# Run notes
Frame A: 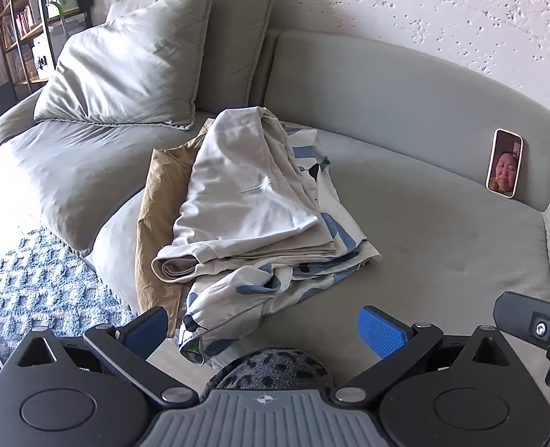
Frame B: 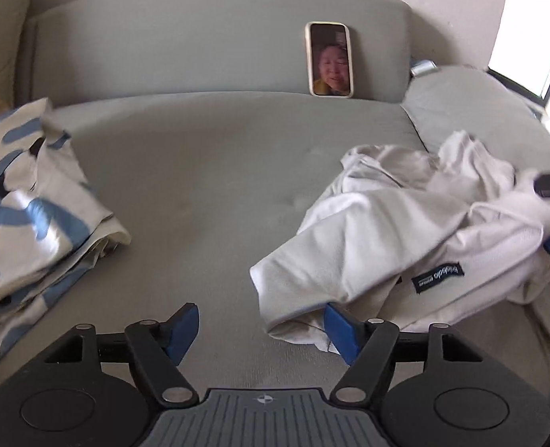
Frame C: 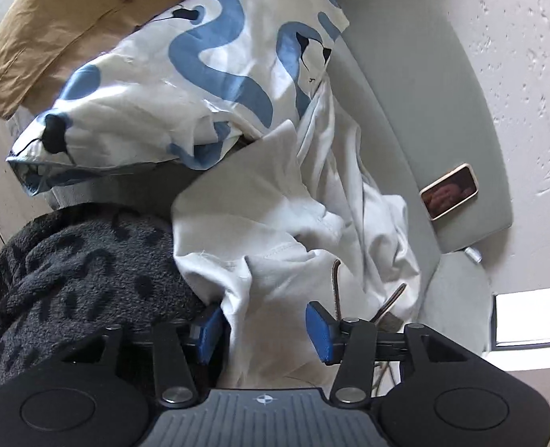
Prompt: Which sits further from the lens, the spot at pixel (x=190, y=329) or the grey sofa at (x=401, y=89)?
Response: The grey sofa at (x=401, y=89) is further.

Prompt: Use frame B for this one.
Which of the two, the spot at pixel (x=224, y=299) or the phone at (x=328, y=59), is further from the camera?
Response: The phone at (x=328, y=59), it's more distant.

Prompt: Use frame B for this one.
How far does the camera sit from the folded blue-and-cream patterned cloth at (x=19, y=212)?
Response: Maybe 0.192 metres.

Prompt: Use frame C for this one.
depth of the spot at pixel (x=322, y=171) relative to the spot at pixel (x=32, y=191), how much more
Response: My estimate is 0.150 metres.

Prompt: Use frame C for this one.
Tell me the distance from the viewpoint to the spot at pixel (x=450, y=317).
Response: The depth is 0.595 metres.

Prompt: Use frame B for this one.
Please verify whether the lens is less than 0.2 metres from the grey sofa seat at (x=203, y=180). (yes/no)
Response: No

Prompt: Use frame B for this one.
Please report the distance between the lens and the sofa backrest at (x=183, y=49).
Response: Roughly 0.517 metres.

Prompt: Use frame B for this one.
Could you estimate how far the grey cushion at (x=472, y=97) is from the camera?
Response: That's 0.448 metres.

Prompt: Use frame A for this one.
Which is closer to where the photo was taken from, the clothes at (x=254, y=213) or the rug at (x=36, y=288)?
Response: The nearer one is the clothes.

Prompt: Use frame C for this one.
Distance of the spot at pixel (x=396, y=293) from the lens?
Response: About 0.318 metres from the camera.

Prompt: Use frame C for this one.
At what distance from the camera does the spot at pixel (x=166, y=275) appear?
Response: Looks like 0.123 metres.

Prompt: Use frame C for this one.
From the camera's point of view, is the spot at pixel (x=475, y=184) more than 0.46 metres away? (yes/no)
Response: Yes

